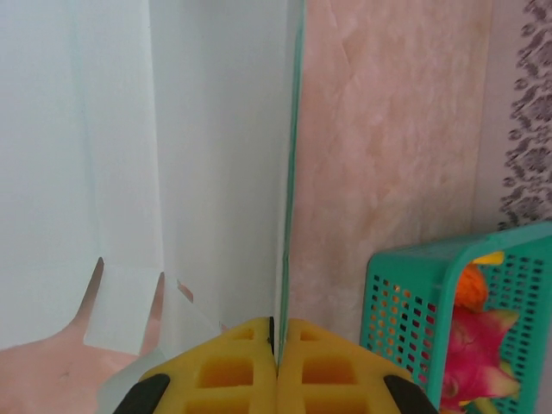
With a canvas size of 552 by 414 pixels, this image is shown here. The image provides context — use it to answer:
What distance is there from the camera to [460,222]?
1.486 ft

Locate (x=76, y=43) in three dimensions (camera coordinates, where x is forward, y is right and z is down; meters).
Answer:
(0.181, -0.108, -0.090)

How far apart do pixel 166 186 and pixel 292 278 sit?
0.457 feet

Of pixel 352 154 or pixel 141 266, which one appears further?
pixel 352 154

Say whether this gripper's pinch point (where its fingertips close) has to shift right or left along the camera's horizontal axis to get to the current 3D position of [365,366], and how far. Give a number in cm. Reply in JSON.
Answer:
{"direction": "right", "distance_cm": 1.7}

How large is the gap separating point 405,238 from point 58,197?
1.103 ft

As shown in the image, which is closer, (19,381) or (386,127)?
(19,381)

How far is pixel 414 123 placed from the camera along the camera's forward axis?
1.185ft

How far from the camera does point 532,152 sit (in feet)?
1.325

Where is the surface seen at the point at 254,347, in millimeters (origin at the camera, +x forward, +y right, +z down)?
(74, -5, 30)

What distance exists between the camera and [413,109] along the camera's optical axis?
1.168 ft

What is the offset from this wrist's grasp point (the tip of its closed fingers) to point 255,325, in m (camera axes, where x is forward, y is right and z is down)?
(-0.008, -0.006, -0.007)

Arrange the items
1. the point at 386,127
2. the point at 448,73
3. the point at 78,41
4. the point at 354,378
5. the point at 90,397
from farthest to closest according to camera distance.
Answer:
the point at 448,73
the point at 386,127
the point at 90,397
the point at 78,41
the point at 354,378

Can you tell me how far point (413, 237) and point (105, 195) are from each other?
328 mm

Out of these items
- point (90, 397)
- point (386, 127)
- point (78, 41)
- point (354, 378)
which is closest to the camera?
point (354, 378)

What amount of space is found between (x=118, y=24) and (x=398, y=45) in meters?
0.255

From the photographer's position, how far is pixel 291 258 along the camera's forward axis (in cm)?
29.1

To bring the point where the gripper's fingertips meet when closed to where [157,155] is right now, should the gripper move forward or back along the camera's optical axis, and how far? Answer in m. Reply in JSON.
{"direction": "forward", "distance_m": 0.119}

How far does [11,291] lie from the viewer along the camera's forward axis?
0.601 feet

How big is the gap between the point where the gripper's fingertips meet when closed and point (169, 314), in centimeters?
15.5

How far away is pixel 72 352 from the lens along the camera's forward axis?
20.2 centimetres

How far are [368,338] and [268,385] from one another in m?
0.318

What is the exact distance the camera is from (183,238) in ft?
0.699

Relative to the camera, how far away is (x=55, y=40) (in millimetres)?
176

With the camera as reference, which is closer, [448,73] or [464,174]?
[448,73]

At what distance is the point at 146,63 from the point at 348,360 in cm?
19.8

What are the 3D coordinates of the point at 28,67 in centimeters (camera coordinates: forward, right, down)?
(17.2, -12.8, -7.3)
